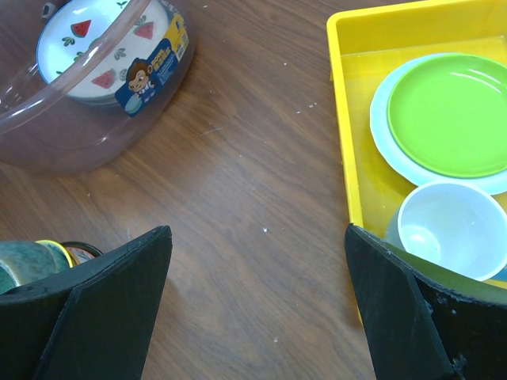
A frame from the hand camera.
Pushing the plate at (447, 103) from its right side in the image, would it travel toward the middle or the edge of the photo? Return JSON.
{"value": "the middle"}
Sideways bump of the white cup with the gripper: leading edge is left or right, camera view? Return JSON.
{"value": "right"}
